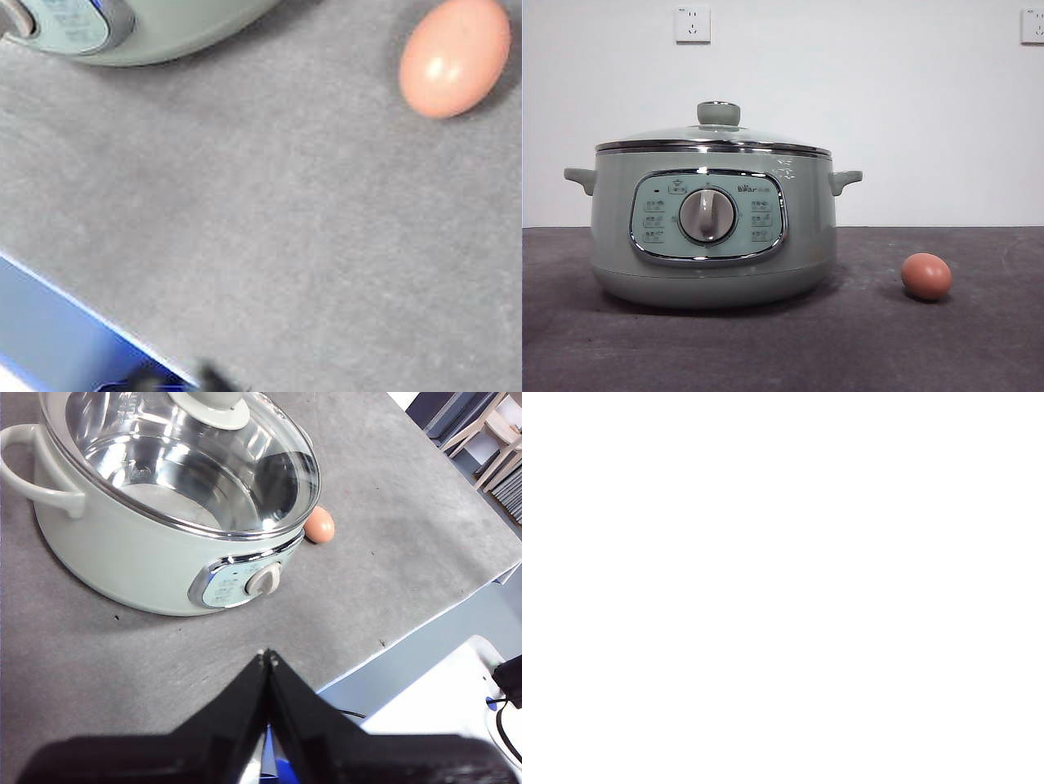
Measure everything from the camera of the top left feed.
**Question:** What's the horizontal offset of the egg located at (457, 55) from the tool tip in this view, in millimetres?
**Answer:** Close to 123 mm right.

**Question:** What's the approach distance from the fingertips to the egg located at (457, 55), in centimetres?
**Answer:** 19.9 cm from the fingertips.

